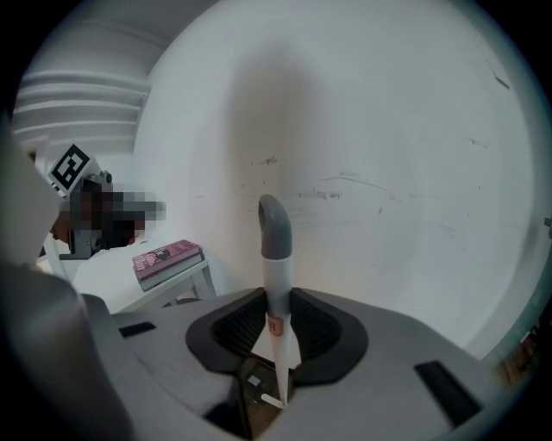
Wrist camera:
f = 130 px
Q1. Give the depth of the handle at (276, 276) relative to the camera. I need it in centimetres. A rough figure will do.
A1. 9 centimetres

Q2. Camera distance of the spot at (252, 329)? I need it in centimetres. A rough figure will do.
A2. 8 centimetres

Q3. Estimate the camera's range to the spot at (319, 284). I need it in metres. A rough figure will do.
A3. 0.29 metres

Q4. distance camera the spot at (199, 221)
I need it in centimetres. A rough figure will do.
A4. 44 centimetres

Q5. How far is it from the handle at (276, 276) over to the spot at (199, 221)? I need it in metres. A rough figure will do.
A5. 0.45 metres

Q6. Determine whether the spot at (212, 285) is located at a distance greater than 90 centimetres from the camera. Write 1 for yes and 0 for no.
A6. 0

